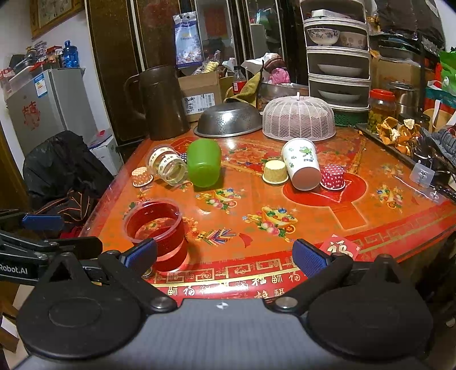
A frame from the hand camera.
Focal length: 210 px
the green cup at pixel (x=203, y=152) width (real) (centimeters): 6.2
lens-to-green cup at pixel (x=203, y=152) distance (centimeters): 39.3
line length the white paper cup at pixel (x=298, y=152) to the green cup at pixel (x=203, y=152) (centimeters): 17.3
